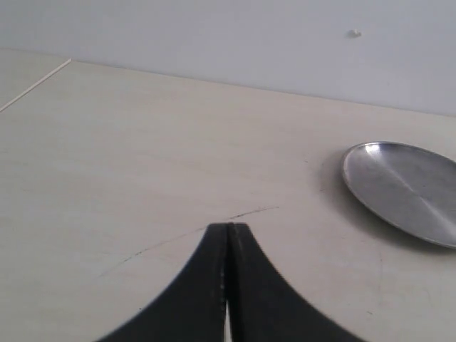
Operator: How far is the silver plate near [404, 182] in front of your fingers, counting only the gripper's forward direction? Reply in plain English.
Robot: About 13 in along the axis.
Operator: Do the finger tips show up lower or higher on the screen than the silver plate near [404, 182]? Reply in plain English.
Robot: The finger tips are lower in the photo.
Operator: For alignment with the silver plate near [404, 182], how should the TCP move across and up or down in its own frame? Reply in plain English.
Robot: Go 9 in to the right and 5 in down.
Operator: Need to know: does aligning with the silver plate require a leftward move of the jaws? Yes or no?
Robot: no
